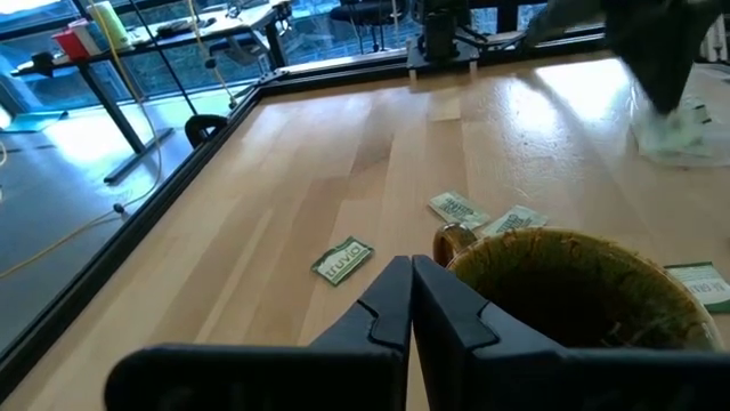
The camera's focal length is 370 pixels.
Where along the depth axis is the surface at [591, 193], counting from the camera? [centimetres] 36.1
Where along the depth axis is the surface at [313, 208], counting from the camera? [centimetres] 43.3
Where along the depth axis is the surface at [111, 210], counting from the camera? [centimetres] 245.4
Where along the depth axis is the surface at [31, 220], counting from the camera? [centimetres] 257.8
